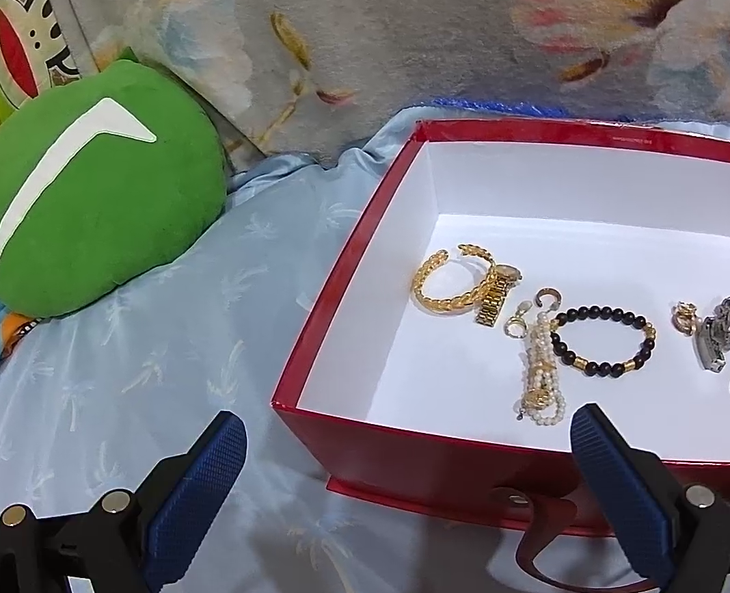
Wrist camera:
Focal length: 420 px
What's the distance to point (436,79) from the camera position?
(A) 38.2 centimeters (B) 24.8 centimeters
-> A
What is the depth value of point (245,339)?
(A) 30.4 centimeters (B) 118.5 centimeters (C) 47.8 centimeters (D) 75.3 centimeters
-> A
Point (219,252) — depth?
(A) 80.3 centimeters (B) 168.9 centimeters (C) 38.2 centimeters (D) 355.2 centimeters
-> C
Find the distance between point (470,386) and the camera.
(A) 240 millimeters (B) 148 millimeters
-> A
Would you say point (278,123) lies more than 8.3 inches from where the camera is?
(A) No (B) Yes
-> B
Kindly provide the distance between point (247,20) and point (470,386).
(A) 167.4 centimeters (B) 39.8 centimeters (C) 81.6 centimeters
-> B
